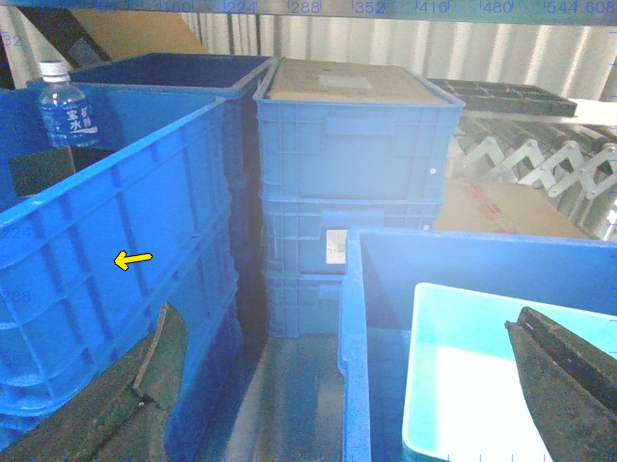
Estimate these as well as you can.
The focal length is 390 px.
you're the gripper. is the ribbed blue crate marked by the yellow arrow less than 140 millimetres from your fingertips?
no
